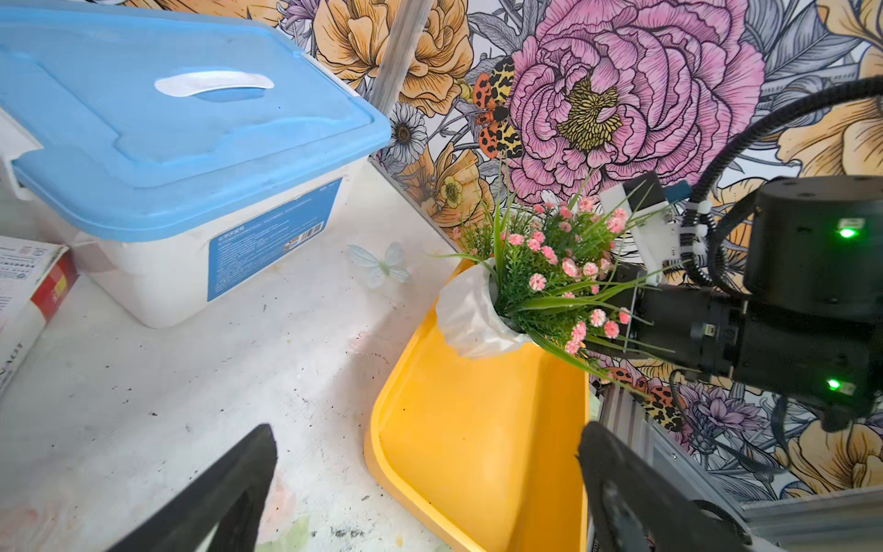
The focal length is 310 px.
Prompt: If a scanner read the photo column by column starting from the right, which would it reach first: the blue lid located at (148, 162) or the potted gypsophila located at (535, 292)?
Response: the potted gypsophila

Prompt: When the blue lid located at (148, 162) and the potted gypsophila located at (535, 292) are slid together sideways, which edge of the potted gypsophila located at (535, 292) makes contact, right or left?
Response: left

